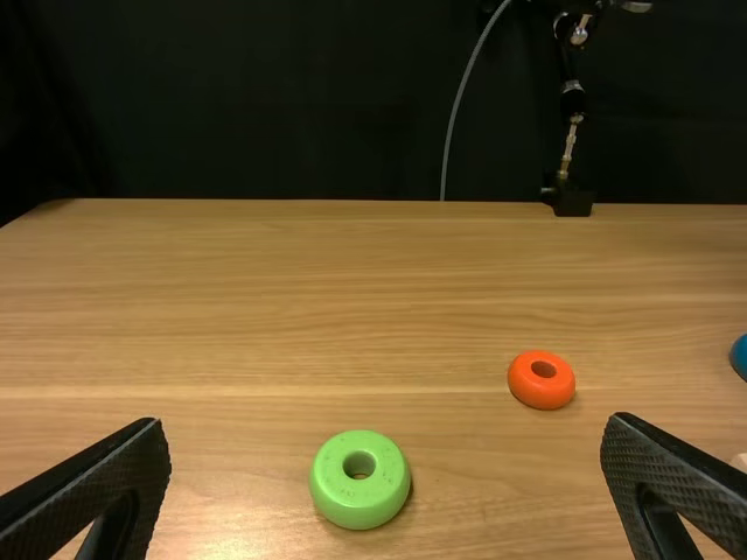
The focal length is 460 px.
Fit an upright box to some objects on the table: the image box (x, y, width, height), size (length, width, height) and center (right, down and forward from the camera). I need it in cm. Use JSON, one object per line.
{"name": "green ring", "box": [309, 430, 102, 100], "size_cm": [4.8, 4.6, 2.2], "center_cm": [-0.8, 10.6, 23.7]}

